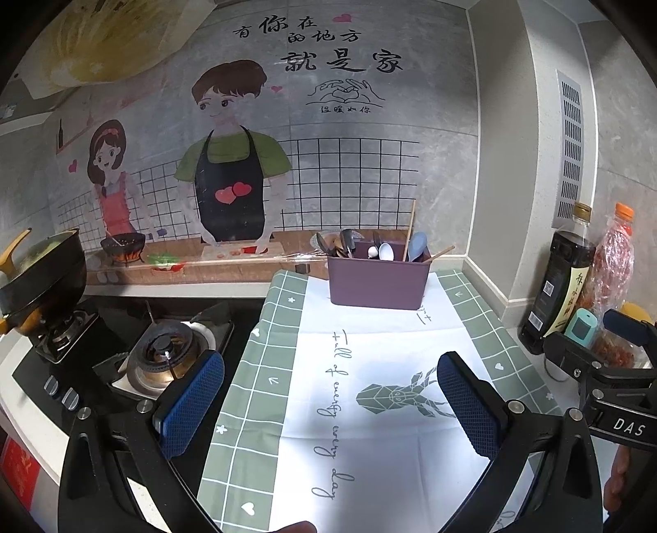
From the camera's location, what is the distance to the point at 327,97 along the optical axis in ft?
1.304

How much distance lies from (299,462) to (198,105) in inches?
25.26

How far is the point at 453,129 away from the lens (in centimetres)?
41.4

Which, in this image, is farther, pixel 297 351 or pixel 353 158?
pixel 353 158

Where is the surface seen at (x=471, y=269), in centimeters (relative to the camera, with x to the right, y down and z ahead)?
(32.2, -1.6, 51.2)

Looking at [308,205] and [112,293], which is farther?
[112,293]

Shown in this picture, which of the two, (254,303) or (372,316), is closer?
(372,316)

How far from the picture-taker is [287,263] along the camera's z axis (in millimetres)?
560

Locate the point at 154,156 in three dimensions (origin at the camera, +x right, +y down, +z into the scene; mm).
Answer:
(-412, -283, 439)

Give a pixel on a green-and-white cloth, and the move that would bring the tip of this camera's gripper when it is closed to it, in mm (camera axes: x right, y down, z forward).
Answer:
(369, 389), offset (55, 120, 189)

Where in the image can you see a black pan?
[41, 270]

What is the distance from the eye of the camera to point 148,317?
1.474 ft

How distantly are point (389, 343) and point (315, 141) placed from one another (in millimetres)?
397

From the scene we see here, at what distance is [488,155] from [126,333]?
33.38 inches

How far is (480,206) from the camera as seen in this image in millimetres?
469

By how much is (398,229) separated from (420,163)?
0.154m

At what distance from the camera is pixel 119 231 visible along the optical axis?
0.527 m

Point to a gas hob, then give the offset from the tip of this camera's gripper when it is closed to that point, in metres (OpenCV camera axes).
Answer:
(160, 357), offset (-0.265, 0.092, 0.188)

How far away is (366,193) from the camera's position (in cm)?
49.4

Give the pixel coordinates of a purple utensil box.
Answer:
(377,285)

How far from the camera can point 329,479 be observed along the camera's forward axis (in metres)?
0.206
